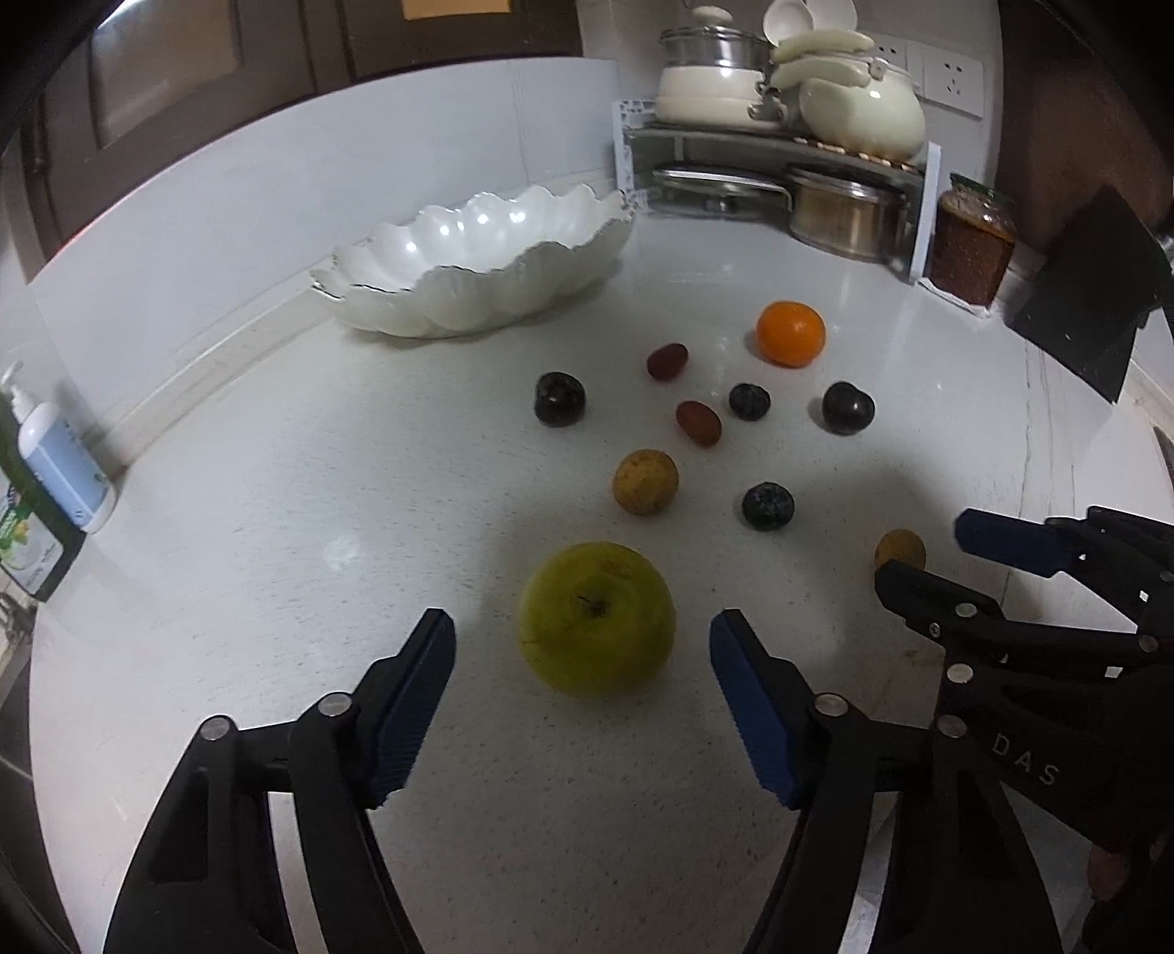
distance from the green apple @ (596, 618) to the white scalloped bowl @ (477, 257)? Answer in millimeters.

approx. 434 mm

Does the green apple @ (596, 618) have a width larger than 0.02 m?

yes

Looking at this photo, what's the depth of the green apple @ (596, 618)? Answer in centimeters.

approx. 11.9 cm

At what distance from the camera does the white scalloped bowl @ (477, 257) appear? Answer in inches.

approx. 16.6 in

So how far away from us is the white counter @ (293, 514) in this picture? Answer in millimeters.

approx. 214 mm

